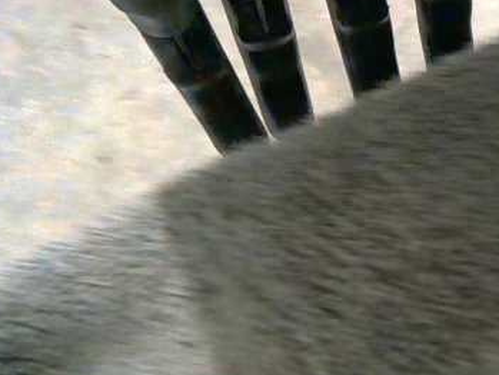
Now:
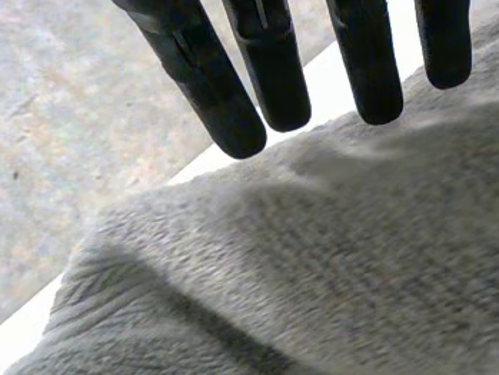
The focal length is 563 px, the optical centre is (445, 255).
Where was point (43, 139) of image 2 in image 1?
[139, 129]
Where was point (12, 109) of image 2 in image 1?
[117, 94]
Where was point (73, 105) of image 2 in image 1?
[177, 100]
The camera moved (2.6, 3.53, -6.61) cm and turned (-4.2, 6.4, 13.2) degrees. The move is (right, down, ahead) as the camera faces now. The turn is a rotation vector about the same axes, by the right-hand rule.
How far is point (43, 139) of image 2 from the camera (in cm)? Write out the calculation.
Match in image 1: (139, 129)
Lens distortion: too large to triangulate
Depth ≈ 57.2 cm
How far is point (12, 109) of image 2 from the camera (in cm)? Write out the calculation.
Match in image 1: (117, 94)
Lens distortion: too large to triangulate
Depth ≈ 55.2 cm
